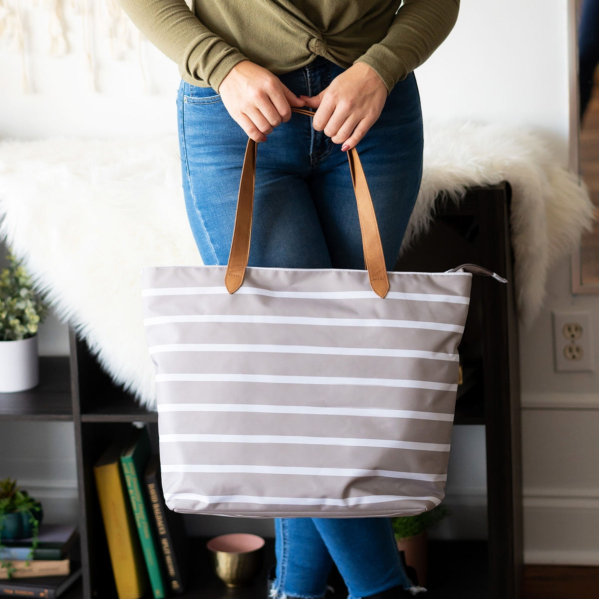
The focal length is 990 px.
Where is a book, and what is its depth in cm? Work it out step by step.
Location: (167, 529)
Edges: (149, 457), (183, 591)
Apparent span = √((183 - 149)² + (591 - 457)²) = 138 px
Actual span ≈ 25.3 cm
Depth = focal length × actual span / apparent span = 990 × 25.3 / 138 = 181.5 cm
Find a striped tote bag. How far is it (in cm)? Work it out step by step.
Location: (303, 380)
Edges: (156, 380), (456, 380)
Apparent span = 456 - 156 = 300 px
Actual span ≈ 35.8 cm
Depth = focal length × actual span / apparent span = 990 × 35.8 / 300 = 118.1 cm
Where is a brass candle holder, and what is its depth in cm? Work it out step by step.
Location: (236, 557)
Edges: (230, 587), (242, 532)
Apparent span = √((242 - 230)² + (587 - 532)²) = 56 px
Actual span ≈ 10.5 cm
Depth = focal length × actual span / apparent span = 990 × 10.5 / 56 = 185.6 cm
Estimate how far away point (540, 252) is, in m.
1.671
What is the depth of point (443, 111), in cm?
205.2
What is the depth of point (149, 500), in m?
1.777
